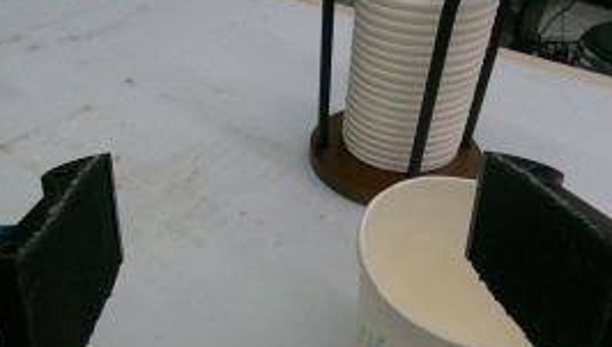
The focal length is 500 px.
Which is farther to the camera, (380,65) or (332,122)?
(332,122)

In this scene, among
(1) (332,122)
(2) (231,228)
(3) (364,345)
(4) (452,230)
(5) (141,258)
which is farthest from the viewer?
(1) (332,122)

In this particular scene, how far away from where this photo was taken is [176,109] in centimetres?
37.5

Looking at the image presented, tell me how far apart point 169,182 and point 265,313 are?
0.376 feet

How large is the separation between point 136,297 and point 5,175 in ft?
0.47

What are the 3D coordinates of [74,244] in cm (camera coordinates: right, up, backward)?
(-3.8, -1.2, -7.7)

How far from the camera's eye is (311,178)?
31.3 centimetres

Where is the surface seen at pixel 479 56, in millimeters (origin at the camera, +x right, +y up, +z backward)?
(90, 61, -278)

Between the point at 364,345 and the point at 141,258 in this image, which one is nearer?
the point at 364,345

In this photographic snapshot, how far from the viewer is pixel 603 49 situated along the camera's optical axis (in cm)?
106.7

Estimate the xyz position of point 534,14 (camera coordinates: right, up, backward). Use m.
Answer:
(0.762, 0.529, -1.805)

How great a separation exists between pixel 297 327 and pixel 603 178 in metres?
0.23

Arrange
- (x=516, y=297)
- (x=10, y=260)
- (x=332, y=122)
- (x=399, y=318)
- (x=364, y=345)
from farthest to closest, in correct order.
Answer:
(x=332, y=122) → (x=364, y=345) → (x=399, y=318) → (x=516, y=297) → (x=10, y=260)

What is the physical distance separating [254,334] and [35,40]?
40.4 centimetres

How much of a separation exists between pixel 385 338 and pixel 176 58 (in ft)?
1.19

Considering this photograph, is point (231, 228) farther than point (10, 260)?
Yes

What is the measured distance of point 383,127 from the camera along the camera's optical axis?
0.29 metres

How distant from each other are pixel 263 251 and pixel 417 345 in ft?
0.43

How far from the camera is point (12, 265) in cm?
6.0

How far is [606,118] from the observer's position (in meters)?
0.39

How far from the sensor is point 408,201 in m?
0.18

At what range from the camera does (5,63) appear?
0.43m

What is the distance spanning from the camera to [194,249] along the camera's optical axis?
0.844 feet
